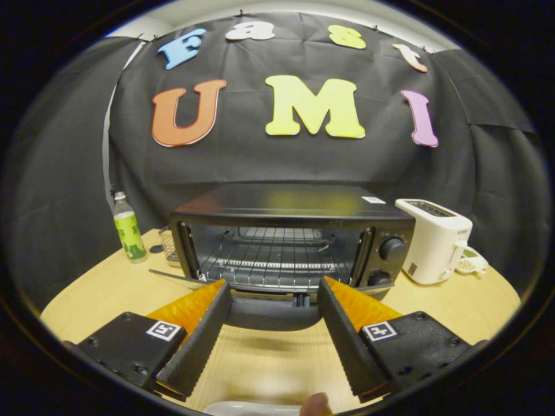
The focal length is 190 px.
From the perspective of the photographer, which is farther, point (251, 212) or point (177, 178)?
point (177, 178)

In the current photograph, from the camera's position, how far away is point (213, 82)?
52.1 cm

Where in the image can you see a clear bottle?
(128, 229)

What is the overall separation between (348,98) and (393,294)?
695 mm

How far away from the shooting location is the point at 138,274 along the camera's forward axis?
33.2cm

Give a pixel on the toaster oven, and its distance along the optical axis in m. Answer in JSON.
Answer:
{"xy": [291, 237], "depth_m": 0.436}

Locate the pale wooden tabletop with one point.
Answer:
[261,364]

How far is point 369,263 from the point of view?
0.215 metres

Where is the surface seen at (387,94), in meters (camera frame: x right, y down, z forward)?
(0.432, -0.523, 0.515)

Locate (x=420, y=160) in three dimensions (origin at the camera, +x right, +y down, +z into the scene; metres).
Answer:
(0.553, -0.220, 0.556)

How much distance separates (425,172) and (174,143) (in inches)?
37.36

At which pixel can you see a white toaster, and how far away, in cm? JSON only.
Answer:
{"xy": [434, 240], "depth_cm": 25.0}

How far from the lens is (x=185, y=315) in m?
0.083

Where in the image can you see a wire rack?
[274,256]

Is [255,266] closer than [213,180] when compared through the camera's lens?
Yes

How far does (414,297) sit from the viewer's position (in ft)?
0.816

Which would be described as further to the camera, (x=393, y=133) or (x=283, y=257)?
(x=393, y=133)

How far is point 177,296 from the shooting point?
285 mm

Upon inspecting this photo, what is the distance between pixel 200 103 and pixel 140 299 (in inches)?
27.26

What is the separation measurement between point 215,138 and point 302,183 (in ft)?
1.065

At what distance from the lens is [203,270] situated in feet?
0.919

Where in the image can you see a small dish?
(472,264)

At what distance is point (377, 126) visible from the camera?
54.4 cm
